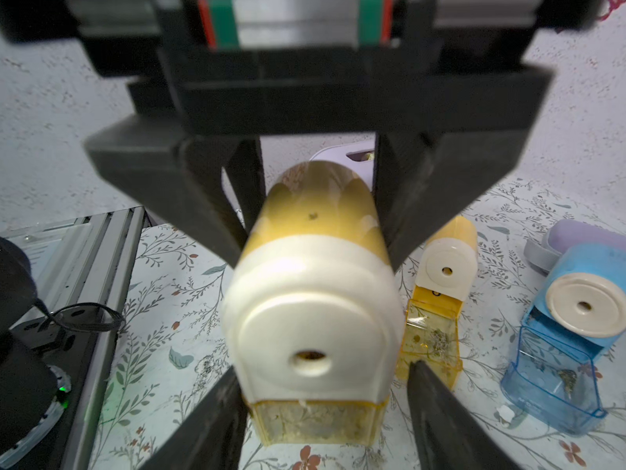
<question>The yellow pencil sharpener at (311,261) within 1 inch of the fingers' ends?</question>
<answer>nope</answer>
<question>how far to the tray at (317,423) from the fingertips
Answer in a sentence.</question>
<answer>From the fingertips, the distance to the tray at (317,423) comes to 13 millimetres.</answer>
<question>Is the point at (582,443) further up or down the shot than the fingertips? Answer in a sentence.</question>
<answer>The point at (582,443) is further down in the shot.</answer>
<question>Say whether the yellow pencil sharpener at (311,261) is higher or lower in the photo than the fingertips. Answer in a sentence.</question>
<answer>In the photo, the yellow pencil sharpener at (311,261) appears higher than the fingertips.</answer>
